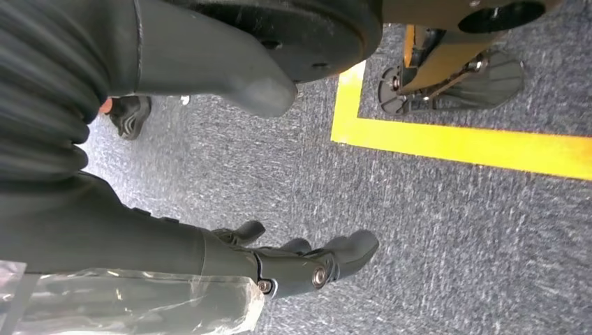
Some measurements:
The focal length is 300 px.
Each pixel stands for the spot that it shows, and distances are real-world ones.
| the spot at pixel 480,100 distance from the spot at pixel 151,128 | 112 cm |
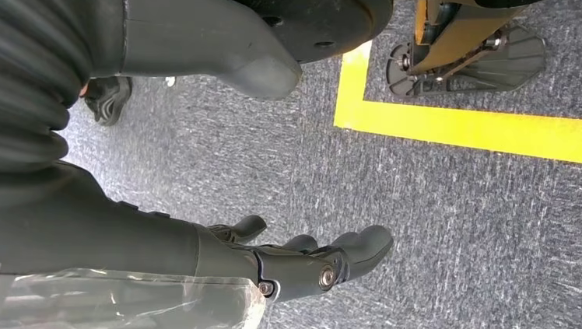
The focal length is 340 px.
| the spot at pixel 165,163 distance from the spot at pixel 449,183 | 83 cm |
